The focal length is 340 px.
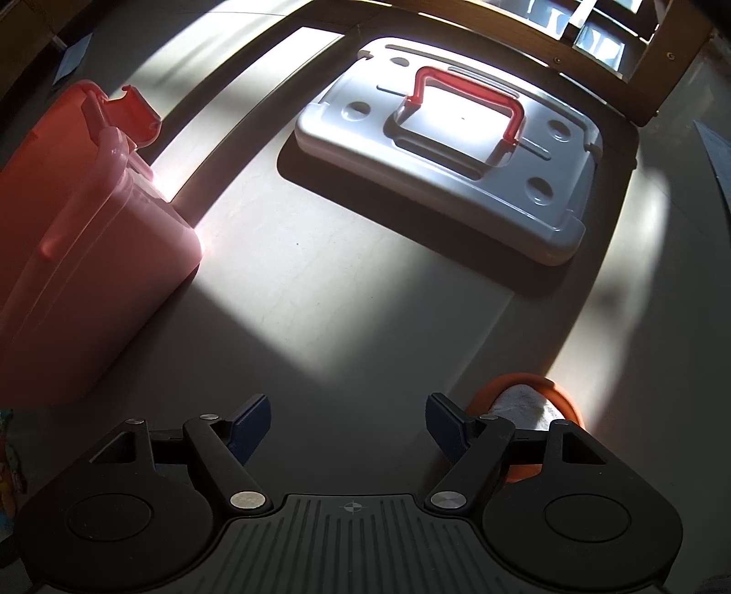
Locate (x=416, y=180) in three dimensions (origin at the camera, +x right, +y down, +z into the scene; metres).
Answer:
(0.056, -0.114, 0.259)

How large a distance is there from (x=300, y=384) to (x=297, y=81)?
0.336m

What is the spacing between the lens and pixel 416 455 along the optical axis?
0.241m

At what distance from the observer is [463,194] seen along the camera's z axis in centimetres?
24.8

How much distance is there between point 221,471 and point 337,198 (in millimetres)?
264

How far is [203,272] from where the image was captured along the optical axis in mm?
294

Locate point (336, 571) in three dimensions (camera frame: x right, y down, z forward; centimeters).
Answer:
(-0.2, 3.7, 4.1)

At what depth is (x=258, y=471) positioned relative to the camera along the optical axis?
255 mm

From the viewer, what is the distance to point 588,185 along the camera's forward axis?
24.3cm

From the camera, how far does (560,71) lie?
279mm

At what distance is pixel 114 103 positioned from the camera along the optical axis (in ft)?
0.634

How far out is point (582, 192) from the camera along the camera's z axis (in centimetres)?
24.0

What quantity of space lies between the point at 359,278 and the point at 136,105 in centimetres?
23.5

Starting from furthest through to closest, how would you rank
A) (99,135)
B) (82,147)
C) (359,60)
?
(359,60) → (82,147) → (99,135)

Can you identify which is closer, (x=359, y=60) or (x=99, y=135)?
(x=99, y=135)

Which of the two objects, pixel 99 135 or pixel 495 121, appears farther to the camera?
pixel 495 121

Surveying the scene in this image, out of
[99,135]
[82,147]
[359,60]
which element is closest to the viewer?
[99,135]

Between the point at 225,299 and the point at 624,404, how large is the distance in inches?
14.47

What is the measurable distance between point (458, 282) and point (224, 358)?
203mm

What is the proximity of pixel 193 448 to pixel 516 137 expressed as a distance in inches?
13.14

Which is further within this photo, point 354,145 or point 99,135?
point 354,145

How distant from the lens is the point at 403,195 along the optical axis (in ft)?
0.916

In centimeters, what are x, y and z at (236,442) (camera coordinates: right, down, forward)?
(-3.3, 3.6, 9.3)
